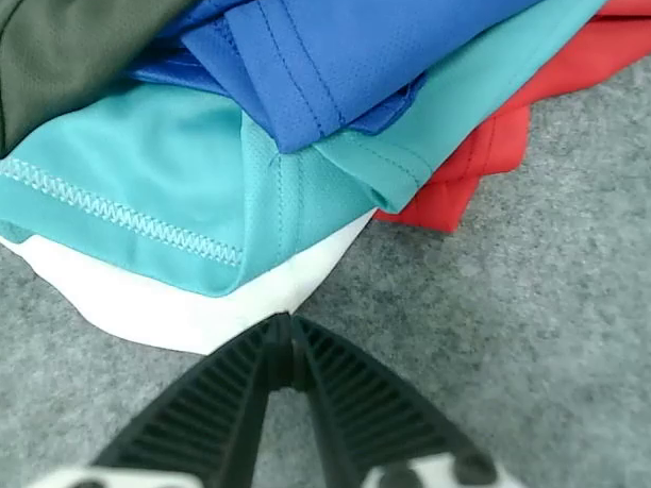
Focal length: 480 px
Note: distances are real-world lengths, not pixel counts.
The Euclidean distance from the spot at pixel [206, 340] to the spot at pixel [162, 385] measures two centimetres.
Measured point to point, the spot at pixel [148, 369] and the spot at pixel [453, 357] are ten centimetres apart.
Seen from the camera, the spot at pixel [206, 340] lies further off than the spot at pixel [331, 112] by about two centimetres.
The vector from the spot at pixel [407, 68] to the spot at pixel [331, 112] has a length of two centimetres.
The estimated depth of the spot at pixel [148, 369] from the camera is fifteen centimetres.
